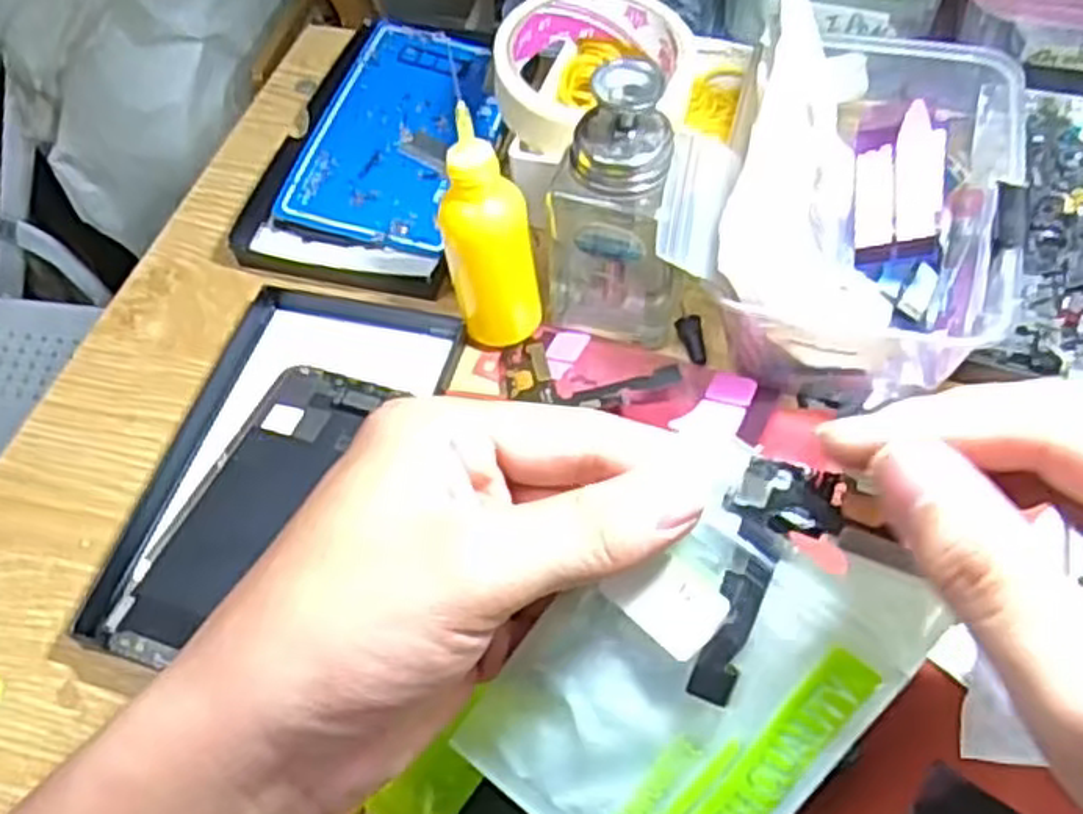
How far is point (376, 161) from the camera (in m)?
0.488
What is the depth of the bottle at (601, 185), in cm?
38.9
